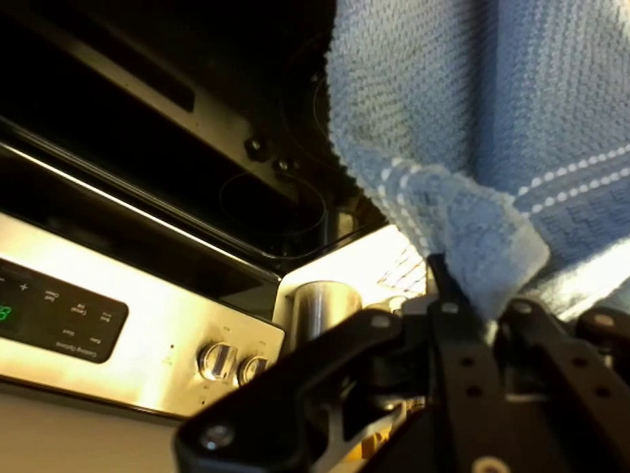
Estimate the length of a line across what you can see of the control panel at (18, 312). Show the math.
Real span: about 7.5 cm
Endpoints: (8, 339), (34, 270)
Apparent span = sqrt((34 - 8)^2 + (339 - 270)^2) = 74 px
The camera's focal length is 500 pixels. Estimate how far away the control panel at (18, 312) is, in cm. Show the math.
Distance = focal length * real span / apparent span = 500 * 7.5 / 74 = 50.7 cm
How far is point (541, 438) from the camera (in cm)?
8.7
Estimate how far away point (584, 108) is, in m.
0.17
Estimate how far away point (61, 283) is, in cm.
55.9
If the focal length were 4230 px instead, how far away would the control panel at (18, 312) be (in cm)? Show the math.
Distance = focal length * real span / apparent span = 4230 * 7.5 / 74 = 428.7 cm
